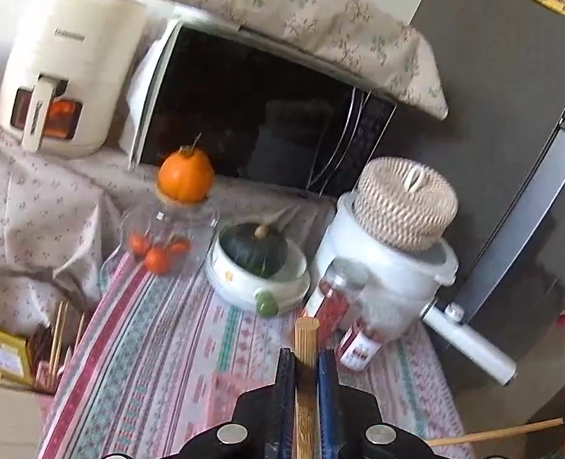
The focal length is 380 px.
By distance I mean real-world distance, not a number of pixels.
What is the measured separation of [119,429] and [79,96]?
0.526m

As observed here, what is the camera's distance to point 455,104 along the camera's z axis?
32.10 inches

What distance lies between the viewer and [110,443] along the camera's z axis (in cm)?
33.1

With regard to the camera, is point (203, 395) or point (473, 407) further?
point (473, 407)

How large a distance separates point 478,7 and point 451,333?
2.646 feet

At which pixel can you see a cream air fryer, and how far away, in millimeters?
(70, 70), 525 millimeters

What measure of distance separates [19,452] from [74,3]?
78.6 centimetres

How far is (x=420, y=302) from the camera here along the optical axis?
61.1cm

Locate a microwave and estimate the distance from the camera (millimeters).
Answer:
(261, 112), 650 millimeters

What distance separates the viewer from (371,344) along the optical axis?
525 millimetres

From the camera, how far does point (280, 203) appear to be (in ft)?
2.660

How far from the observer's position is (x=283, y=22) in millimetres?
542

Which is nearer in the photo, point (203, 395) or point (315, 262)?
point (203, 395)

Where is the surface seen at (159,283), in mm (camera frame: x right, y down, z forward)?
(-196, 83, 578)

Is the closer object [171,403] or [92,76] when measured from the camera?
[171,403]

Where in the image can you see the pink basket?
(226, 398)

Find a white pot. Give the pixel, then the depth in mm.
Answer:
(389, 267), 569 mm

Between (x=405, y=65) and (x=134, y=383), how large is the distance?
27.70 inches

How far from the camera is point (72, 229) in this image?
2.021 ft

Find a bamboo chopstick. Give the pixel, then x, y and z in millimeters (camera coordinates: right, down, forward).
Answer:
(306,351), at (8, 40, 119)

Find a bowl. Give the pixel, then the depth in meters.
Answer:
(258, 275), 0.580 meters

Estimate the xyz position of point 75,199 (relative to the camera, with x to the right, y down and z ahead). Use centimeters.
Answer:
(-35.9, -6.0, 58.6)

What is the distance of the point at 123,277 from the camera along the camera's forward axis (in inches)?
21.84
